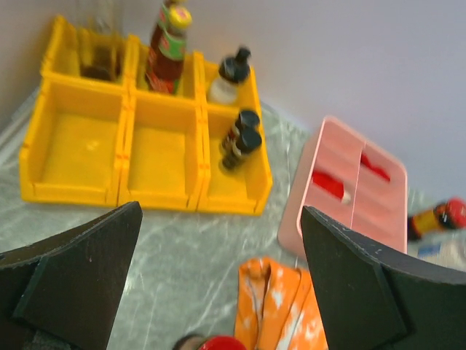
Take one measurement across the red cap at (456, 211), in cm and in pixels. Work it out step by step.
True span ≈ 5.8 cm
Endpoints: (456, 197), (456, 225)
Span in the image = 225 - 197 = 28 px
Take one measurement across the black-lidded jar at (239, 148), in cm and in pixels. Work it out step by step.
True span ≈ 3.4 cm
Endpoints: (233, 142), (247, 156)
Span in the image = √((247 - 233)² + (156 - 142)²) = 20 px
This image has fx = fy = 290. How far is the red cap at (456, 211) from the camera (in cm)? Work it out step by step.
Distance from the camera = focal length · true span / span in the image = 290 · 5.8 / 28 = 60.1 cm
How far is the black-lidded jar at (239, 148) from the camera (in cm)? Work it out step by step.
Distance from the camera = focal length · true span / span in the image = 290 · 3.4 / 20 = 49.3 cm
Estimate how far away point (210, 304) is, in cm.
43.8
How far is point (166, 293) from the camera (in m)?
0.42
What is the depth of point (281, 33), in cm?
54.2
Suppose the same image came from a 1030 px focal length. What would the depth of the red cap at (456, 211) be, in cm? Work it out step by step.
Distance from the camera = focal length · true span / span in the image = 1030 · 5.8 / 28 = 213.4 cm
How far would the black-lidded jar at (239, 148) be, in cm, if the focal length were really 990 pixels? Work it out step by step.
Distance from the camera = focal length · true span / span in the image = 990 · 3.4 / 20 = 168.3 cm
